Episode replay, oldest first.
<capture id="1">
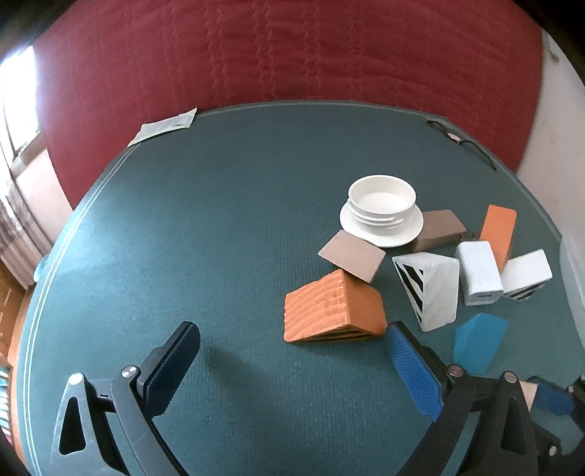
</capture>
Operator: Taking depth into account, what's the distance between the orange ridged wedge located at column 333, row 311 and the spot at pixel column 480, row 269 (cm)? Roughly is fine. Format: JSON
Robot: {"value_cm": 11}
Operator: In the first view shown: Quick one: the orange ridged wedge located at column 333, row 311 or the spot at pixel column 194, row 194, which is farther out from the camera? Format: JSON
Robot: {"value": "spot at pixel column 194, row 194"}
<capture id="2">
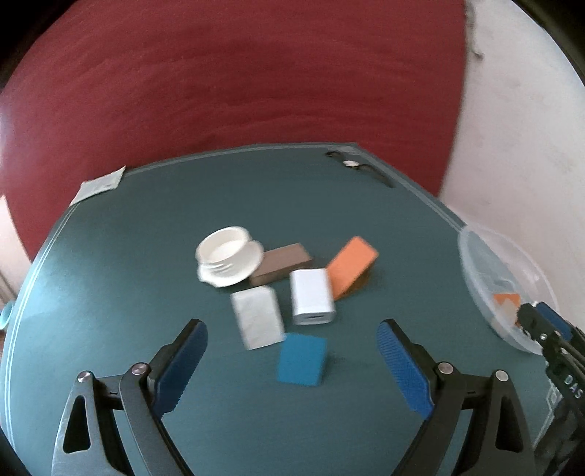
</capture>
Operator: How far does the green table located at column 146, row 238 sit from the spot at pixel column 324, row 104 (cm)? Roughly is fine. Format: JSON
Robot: {"value_cm": 52}
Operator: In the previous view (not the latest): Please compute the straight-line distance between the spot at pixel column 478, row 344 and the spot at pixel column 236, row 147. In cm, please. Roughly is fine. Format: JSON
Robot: {"value_cm": 31}
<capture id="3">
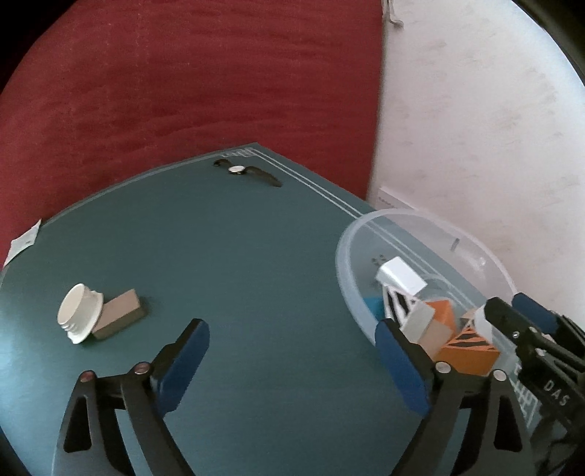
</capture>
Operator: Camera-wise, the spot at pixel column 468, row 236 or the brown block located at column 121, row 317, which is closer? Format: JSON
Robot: {"value": "brown block located at column 121, row 317"}
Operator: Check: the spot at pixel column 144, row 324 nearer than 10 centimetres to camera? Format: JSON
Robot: {"value": false}
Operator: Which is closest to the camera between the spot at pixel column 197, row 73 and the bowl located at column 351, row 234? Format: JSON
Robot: {"value": "bowl located at column 351, row 234"}
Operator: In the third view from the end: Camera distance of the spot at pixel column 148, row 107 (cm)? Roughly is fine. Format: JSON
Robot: {"value_cm": 35}
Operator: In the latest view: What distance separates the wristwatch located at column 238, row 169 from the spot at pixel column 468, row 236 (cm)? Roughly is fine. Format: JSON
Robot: {"value_cm": 39}
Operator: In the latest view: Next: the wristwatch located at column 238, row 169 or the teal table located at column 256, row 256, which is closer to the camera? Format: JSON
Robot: {"value": "teal table"}
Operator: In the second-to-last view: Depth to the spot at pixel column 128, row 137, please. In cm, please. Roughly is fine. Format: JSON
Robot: {"value_cm": 37}
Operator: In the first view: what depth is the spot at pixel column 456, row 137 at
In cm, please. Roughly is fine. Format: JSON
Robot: {"value_cm": 31}
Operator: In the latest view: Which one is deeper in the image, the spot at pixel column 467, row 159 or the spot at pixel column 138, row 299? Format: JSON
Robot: {"value": "spot at pixel column 467, row 159"}
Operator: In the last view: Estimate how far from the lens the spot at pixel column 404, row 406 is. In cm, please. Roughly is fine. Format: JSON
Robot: {"value_cm": 13}
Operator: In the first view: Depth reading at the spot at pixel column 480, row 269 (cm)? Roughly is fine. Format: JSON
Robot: {"value_cm": 11}
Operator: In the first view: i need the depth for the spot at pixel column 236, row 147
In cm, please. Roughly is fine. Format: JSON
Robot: {"value_cm": 26}
